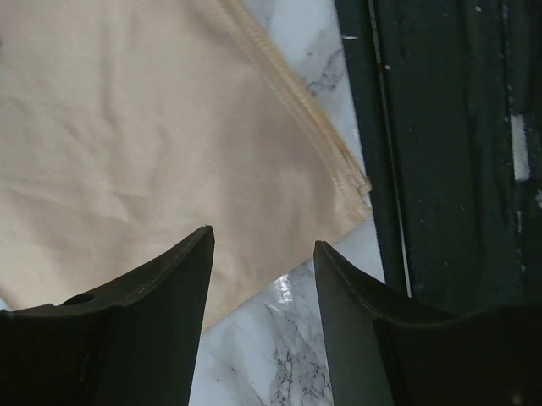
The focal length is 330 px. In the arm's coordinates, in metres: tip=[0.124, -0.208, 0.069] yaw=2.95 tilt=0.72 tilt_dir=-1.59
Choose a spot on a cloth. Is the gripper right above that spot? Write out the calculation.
Cloth: at (157, 122)
Where the gripper would land: (276, 222)
Offset right in the picture: about -0.073 m
Offset up in the picture: about 0.060 m
Picture right, in the arm's axes = (cos(yaw), sin(yaw)) = (cos(2.95), sin(2.95)) = (-0.982, 0.190)
Picture up, in the arm's axes = (-sin(yaw), cos(yaw)) = (-0.190, -0.982)
Move = offset right * picture right + offset up * picture up = -0.073 * (-0.982, 0.190) + 0.060 * (-0.190, -0.982) = (0.060, -0.073) m
Target = tip + move = (0.124, -0.208) + (0.060, -0.073) = (0.184, -0.281) m
Distance to move = sqrt(0.060^2 + (-0.073)^2) = 0.094 m
Lined up (within 0.02 m)? 0.094 >= 0.02, so no
